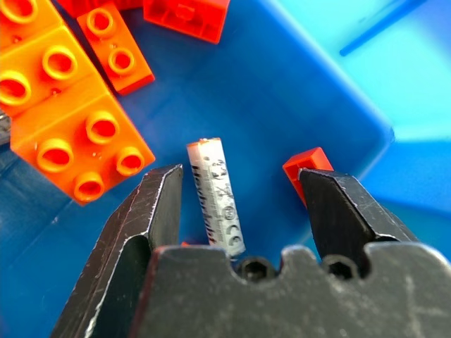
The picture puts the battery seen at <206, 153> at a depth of 11.8cm.
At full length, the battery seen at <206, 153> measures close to 5.2cm.
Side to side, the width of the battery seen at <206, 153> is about 1.5cm.
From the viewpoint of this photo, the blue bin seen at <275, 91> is 12.7cm away.
